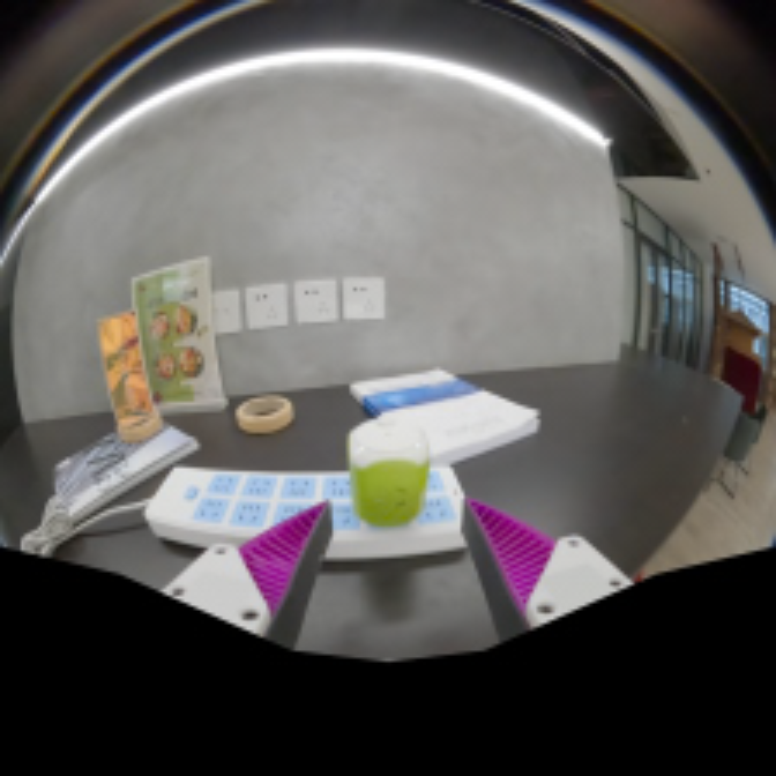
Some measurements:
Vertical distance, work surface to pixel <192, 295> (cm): 24
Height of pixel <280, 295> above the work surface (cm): 21
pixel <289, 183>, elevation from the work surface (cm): 46
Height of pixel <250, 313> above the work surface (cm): 18
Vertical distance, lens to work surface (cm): 23
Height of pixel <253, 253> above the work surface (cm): 31
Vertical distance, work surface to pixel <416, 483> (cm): 9
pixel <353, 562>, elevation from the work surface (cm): 0
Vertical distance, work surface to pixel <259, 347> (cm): 11
